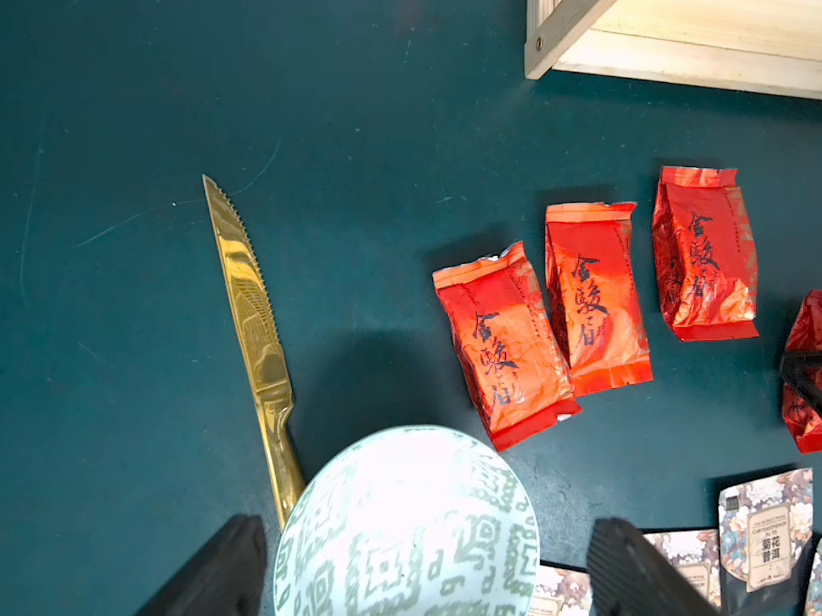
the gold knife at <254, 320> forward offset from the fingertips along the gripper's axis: 13.8 centimeters
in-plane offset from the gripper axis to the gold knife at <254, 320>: left by 9.0 centimeters; down by 2.9 centimeters
